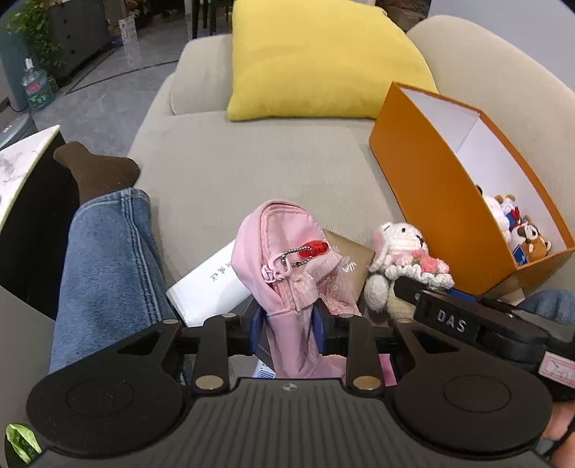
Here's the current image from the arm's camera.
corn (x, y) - Not in the image
beige sofa position in the image - column 258, row 162
